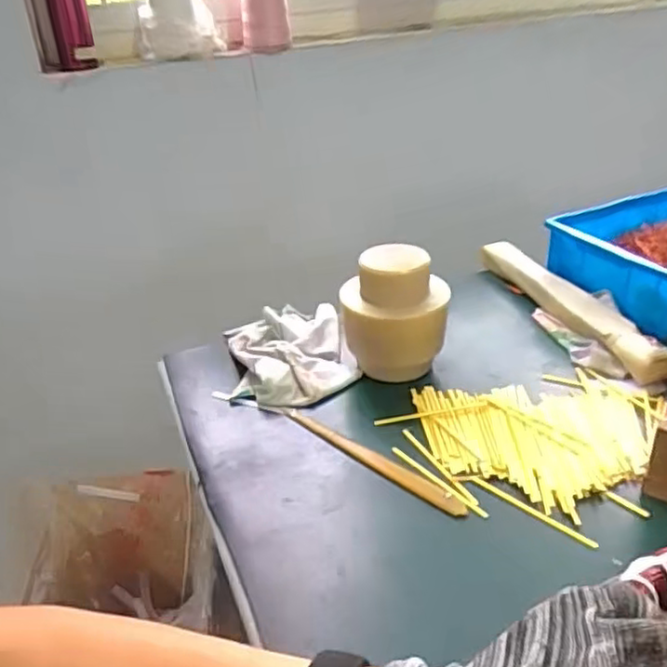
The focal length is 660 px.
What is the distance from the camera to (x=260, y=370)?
26.12 inches

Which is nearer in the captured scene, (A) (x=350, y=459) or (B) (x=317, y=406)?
(A) (x=350, y=459)

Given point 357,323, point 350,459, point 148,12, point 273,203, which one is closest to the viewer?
point 350,459

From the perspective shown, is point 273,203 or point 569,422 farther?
point 273,203

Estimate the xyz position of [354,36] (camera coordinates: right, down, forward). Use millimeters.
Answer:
(35, -495, 1104)

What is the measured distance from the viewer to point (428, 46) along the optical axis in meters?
1.25

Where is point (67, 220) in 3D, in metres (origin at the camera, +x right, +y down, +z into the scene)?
(-0.714, -0.302, 1.734)

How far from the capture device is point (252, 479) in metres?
0.57

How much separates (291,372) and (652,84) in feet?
4.21

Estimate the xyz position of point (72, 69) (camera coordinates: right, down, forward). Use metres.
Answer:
(-0.376, -0.380, 0.932)

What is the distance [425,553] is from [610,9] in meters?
1.25

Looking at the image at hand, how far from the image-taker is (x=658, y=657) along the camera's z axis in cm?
20.8

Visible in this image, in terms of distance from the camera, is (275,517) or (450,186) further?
(450,186)

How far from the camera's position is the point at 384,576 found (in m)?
0.48

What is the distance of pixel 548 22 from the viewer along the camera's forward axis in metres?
1.31

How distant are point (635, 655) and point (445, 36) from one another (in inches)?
47.91

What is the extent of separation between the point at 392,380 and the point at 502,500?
0.612ft

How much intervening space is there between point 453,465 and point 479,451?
0.03 metres

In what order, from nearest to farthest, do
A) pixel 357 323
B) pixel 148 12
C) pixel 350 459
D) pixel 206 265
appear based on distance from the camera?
pixel 350 459 < pixel 357 323 < pixel 148 12 < pixel 206 265

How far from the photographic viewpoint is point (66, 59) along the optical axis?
36.56 inches

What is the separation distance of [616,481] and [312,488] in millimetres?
249

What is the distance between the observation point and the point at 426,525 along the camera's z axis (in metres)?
0.51

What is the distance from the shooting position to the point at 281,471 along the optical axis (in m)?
0.58
